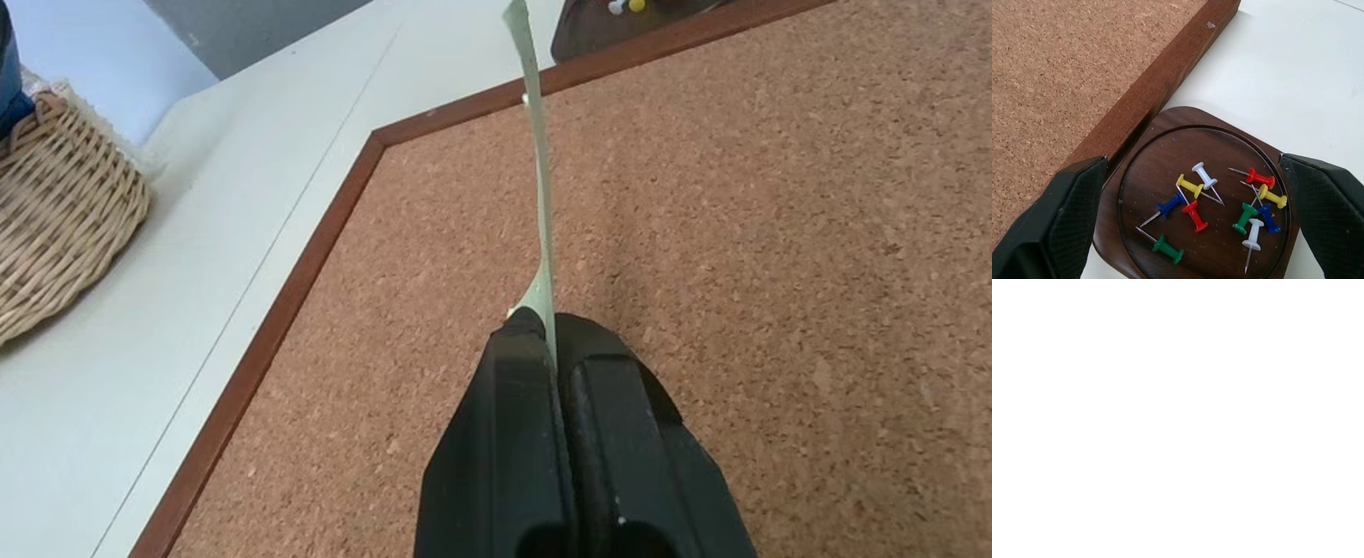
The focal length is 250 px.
Tell me how much more distant pixel (x=1198, y=164) is than pixel (x=1324, y=196). Give it in cm. No need to be exact.
Answer: 6 centimetres
Tell me how much more distant pixel (x=1227, y=82) is than pixel (x=1061, y=224). Give it in cm. No need to be exact.
Answer: 11 centimetres
How far into the scene is pixel (x=1251, y=182), counting from the camera (cm)? No need to be exact.
Answer: 14 centimetres
Please give distance of the small dark tray seen at (x=1151, y=179) from pixel (x=1213, y=174). Give it in cm. No need to be exact.
Answer: 3 centimetres
I want to know how far pixel (x=1213, y=174) is from the camera. Give it in cm. No need to be exact.
Answer: 14 centimetres
What's the distance to the small dark tray seen at (x=1151, y=179) from the camera position (cm)? No need to be exact.
Answer: 13 centimetres
Any idea how far pixel (x=1198, y=164) is from pixel (x=1251, y=182) (cm)? No need to be exact.
Answer: 3 centimetres
What's the camera's distance to pixel (x=1056, y=109) (cm)? No need to be exact.
Answer: 13 centimetres
